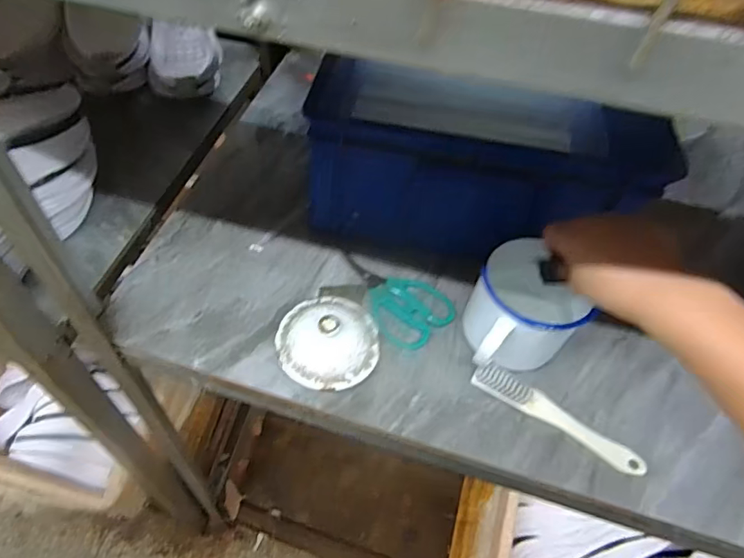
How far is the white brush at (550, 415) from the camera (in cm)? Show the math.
Edges: (474, 368), (647, 472)
Physical size parallel to the image plane ≈ 18.9 cm
Size in pixels = √((647 - 474)² + (472 - 368)²) = 202 px
Focal length ≈ 500 px
Depth = focal length × physical size / size in pixels = 500 × 18.9 / 202 = 46.8 cm
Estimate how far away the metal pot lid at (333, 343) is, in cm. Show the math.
Edges: (274, 343), (380, 343)
Physical size parallel to the image plane ≈ 10.6 cm
Size in pixels = 380 - 274 = 106 px
Depth = focal length × physical size / size in pixels = 500 × 10.6 / 106 = 50.0 cm
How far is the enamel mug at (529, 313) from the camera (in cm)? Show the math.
Edges: (474, 357), (566, 285)
Physical size parallel to the image plane ≈ 11.4 cm
Size in pixels = √((566 - 474)² + (357 - 285)²) = 117 px
Depth = focal length × physical size / size in pixels = 500 × 11.4 / 117 = 48.7 cm
